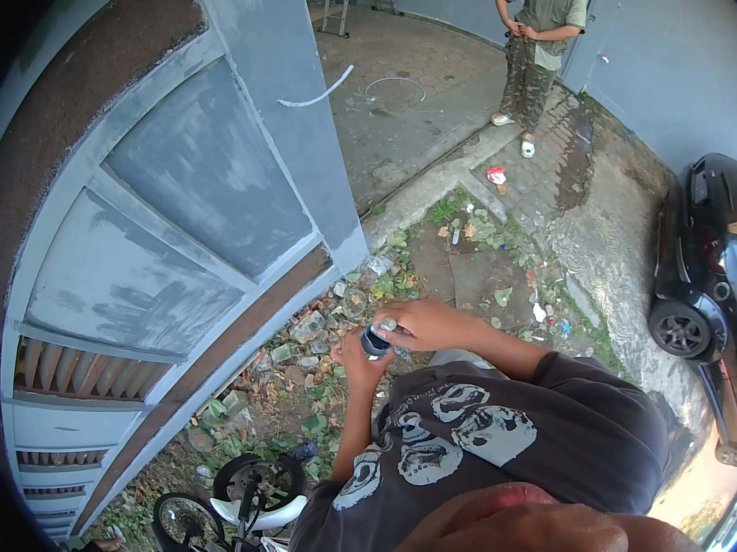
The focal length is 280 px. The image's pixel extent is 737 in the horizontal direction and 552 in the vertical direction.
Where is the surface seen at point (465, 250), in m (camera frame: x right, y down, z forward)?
(0.594, -0.158, 1.664)

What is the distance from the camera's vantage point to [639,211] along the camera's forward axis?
1.593 metres

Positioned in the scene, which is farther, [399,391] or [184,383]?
[184,383]

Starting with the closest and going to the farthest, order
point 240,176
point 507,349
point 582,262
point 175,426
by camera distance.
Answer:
point 507,349
point 240,176
point 175,426
point 582,262

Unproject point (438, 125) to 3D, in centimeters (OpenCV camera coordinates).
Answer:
(50.8, -114.2, 187.2)

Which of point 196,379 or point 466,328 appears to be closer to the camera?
point 466,328

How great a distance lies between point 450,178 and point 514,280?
2.534 feet

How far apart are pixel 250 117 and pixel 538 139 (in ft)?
7.250

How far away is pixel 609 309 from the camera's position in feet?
4.676

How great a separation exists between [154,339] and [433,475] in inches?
38.38

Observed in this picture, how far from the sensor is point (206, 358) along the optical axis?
3.748ft

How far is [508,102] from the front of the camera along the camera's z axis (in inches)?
61.95

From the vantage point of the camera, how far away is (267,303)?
1.240 metres

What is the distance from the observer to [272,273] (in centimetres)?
107.6

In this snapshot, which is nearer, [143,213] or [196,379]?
[143,213]

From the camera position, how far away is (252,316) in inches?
48.18

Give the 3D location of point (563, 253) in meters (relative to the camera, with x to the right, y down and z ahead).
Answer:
(1.294, -0.153, 1.558)

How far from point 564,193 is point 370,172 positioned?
1.453m

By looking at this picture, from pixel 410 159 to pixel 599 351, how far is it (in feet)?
6.148

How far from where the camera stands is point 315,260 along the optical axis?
126.5cm

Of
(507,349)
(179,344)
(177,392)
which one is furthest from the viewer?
(177,392)

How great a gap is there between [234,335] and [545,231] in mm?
1959

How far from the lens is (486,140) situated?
5.880 feet
